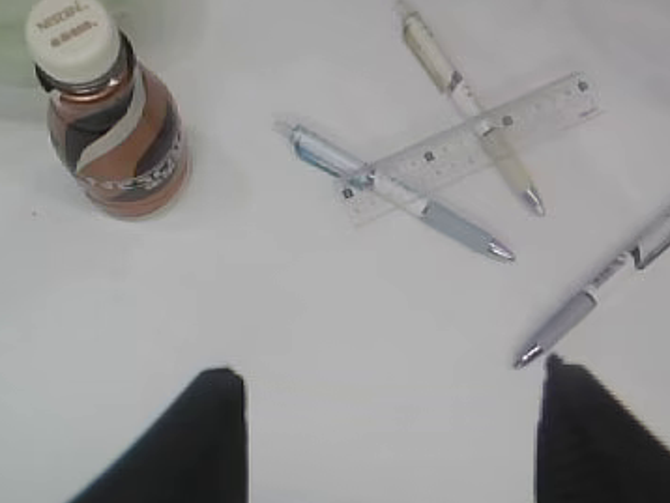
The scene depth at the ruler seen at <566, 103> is 52.9 centimetres.
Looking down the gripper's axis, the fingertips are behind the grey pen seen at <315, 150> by 37.9 centimetres.
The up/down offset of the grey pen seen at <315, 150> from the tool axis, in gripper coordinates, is 8.9 centimetres down.
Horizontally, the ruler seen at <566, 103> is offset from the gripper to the right.
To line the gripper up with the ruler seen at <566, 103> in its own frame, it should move 10.3 centimetres right and 7.2 centimetres down.
